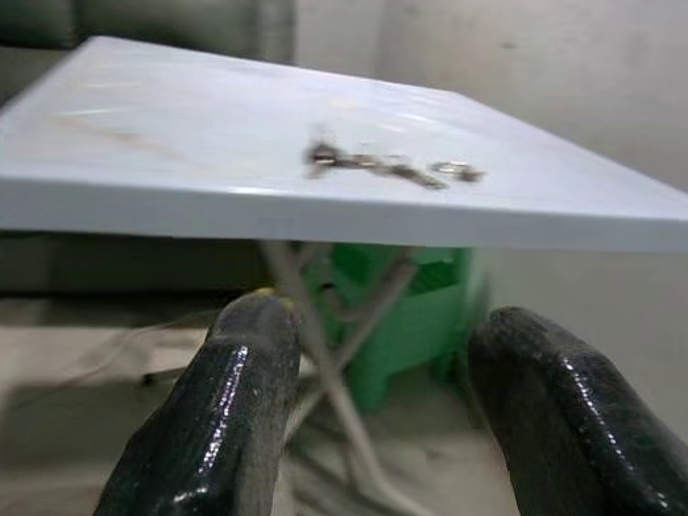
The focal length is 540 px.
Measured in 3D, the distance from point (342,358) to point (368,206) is 40.6 cm.
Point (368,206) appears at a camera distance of 46.5 cm.
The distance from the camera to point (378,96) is 90.6 cm.
